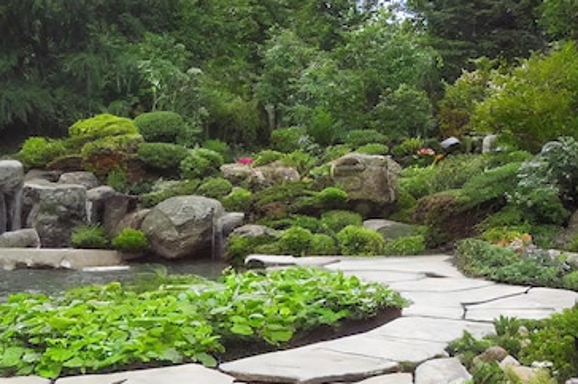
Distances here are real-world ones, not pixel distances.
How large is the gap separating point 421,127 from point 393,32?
2608 millimetres

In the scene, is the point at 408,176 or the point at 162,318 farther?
the point at 408,176

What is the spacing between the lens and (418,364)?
4.11m

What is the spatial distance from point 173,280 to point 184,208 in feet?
15.6

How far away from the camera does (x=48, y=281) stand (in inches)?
337

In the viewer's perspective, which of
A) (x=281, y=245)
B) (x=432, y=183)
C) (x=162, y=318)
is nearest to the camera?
(x=162, y=318)

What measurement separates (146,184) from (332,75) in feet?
18.9

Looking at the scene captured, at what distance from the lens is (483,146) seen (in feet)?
47.3

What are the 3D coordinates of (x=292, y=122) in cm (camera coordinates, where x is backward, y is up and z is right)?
(-1790, 149, 7)

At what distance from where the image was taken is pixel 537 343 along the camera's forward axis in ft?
13.0

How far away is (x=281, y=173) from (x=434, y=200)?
12.4 ft

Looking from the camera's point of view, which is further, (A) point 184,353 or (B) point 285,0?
(B) point 285,0

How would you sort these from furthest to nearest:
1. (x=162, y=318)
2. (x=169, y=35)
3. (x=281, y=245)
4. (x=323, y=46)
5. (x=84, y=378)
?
1. (x=323, y=46)
2. (x=169, y=35)
3. (x=281, y=245)
4. (x=162, y=318)
5. (x=84, y=378)

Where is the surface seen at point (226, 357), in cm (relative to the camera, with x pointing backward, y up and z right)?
(-442, -90, -34)

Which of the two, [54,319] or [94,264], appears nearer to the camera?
[54,319]

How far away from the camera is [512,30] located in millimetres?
22344

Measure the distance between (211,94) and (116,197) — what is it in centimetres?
528

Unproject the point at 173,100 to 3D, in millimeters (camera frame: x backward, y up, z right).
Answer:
(-16632, 1859, -2348)

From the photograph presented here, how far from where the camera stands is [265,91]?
1820cm

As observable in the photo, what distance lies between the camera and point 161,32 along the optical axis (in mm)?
19872

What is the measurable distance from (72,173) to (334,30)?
39.4 ft

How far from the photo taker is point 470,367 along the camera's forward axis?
401 cm

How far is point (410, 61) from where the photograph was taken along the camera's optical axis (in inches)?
693
